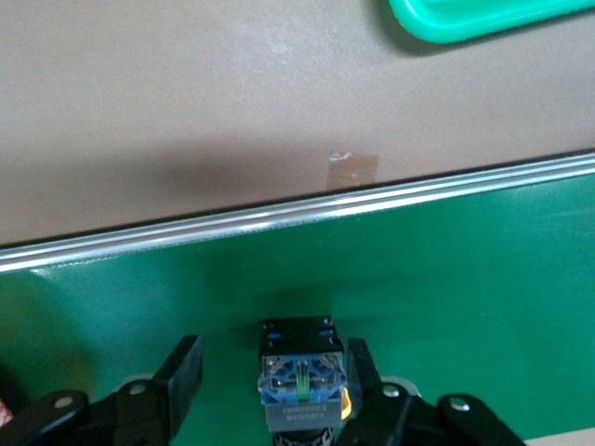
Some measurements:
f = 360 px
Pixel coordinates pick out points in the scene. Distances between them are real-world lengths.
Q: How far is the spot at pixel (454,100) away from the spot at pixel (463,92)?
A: 0.007 metres
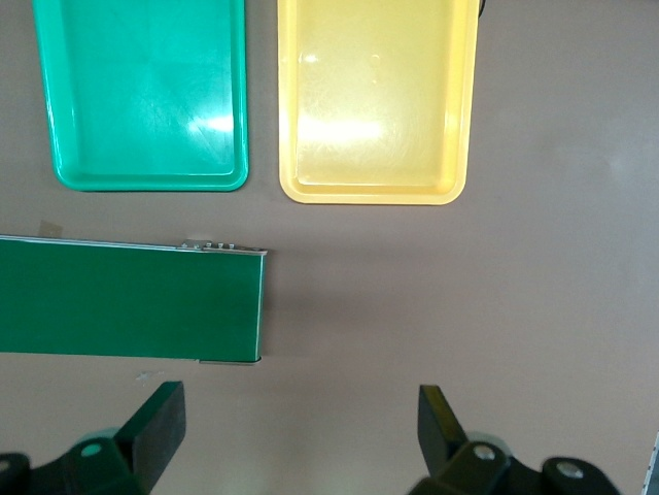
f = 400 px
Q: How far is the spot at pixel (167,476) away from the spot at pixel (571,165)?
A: 0.807 metres
